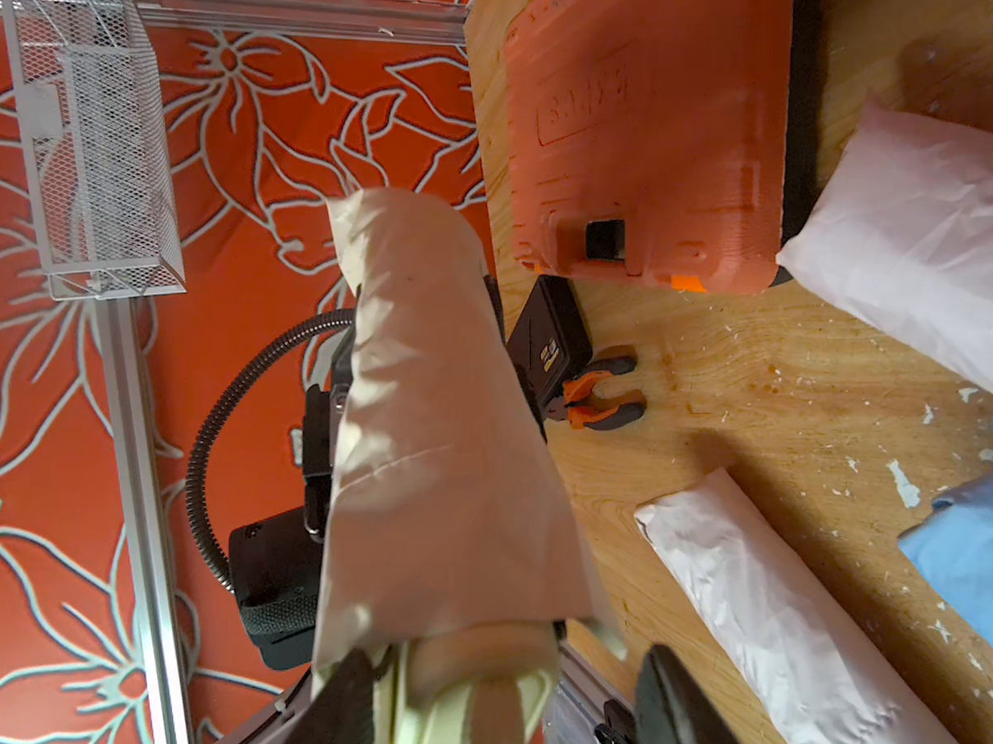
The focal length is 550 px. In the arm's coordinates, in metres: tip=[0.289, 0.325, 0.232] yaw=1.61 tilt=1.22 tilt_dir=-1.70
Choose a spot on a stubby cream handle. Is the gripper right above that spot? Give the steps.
Stubby cream handle: pixel (438, 737)
Where the gripper would land: (513, 677)
Gap right in the picture ≈ 0.000 m
Gap up in the picture ≈ -0.008 m
Picture right, in the arm's axes = (cos(yaw), sin(yaw)) = (cos(1.61), sin(1.61)) = (-0.039, 0.999)
Picture up, in the arm's axes = (-sin(yaw), cos(yaw)) = (-0.999, -0.039)
Move = gap right * picture right + gap up * picture up = 0.000 * (-0.039, 0.999) + (-0.008) * (-0.999, -0.039) = (0.008, 0.000) m
Target = tip + move = (0.289, 0.325) + (0.008, 0.000) = (0.297, 0.325) m
Length of the move = sqrt(0.008^2 + 0.000^2) = 0.008 m
Lined up (within 0.02 m)? 0.008 < 0.02, so yes
